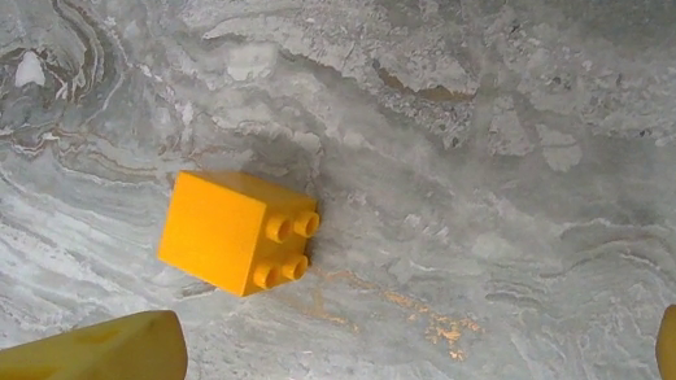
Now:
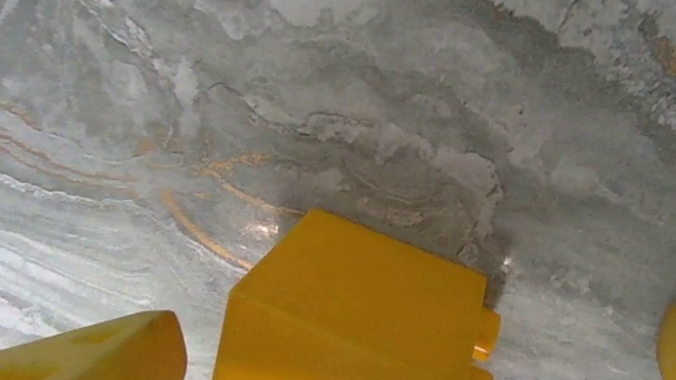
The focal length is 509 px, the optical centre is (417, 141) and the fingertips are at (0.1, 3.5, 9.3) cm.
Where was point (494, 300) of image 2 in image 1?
[322, 215]
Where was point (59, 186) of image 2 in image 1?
[118, 178]
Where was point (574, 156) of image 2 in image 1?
[352, 128]
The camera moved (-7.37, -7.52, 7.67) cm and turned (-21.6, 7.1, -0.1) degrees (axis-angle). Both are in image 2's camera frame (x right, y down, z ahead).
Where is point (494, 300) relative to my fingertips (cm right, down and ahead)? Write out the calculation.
Same point in image 1: (322, 215)
Lens distortion: small
With the camera's turn undone = (322, 215) rotated by (21.6, -7.1, 0.1) degrees = (252, 19)
Disparity in y = 19 - 300 = -281 px
Pixels from centre = 19 - 141 = -122 px
Depth = (focal length * move down - pixels from centre * move ahead) / disparity = (509 * (-7.52) - (-122) * 7.67) / (-281) = (-3827.68 - (-935.74)) / (-281) = -2891.94 / (-281) = 10.3 cm
Right of the camera = (x - centre x) * depth / focal length = (494 - 417) * 10.3 / 509 = 1.6 cm
Down from the camera = (y - centre y) * depth / focal length = (300 - 141) * 10.3 / 509 = 3.2 cm
Offset = (right, down, depth) - fingertips = (1.6, 3.2, 10.3) - (0.1, 3.5, 9.3) = (1.5, -0.3, 1.0) cm
Between the fingers? maybe
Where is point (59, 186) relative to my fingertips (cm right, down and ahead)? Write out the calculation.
Same point in image 1: (118, 178)
Lens distortion: small
With the camera's turn undone = (118, 178) rotated by (21.6, -7.1, 0.1) degrees = (8, -25)
Disparity in y = -25 - 186 = -211 px
Pixels from centre = -25 - 141 = -166 px
Depth = (focal length * move down - pixels from centre * move ahead) / disparity = (509 * (-7.52) - (-166) * 7.67) / (-211) = (-3827.68 - (-1273.22)) / (-211) = -2554.46 / (-211) = 12.1 cm
Right of the camera = (x - centre x) * depth / focal length = (59 - 417) * 12.1 / 509 = -8.5 cm
Down from the camera = (y - centre y) * depth / focal length = (186 - 141) * 12.1 / 509 = 1.1 cm
Offset = (right, down, depth) - fingertips = (-8.5, 1.1, 12.1) - (0.1, 3.5, 9.3) = (-8.6, -2.4, 2.8) cm
Between the fingers? no
